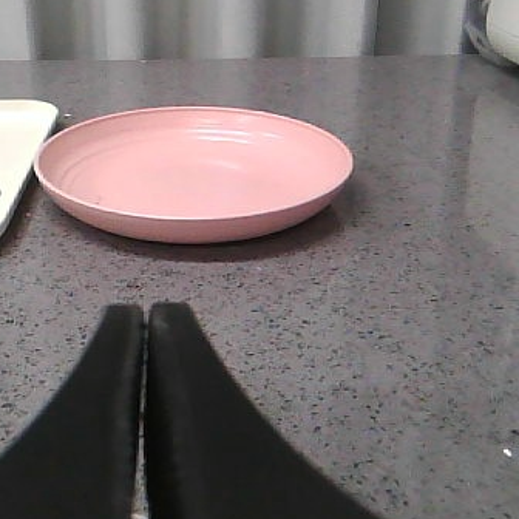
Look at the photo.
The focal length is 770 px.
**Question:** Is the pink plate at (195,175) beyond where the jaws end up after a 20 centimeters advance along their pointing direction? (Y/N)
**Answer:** Y

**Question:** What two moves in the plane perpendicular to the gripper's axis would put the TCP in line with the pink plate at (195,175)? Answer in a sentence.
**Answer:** The gripper should go 3.5 centimeters to the right and 11.2 centimeters down.

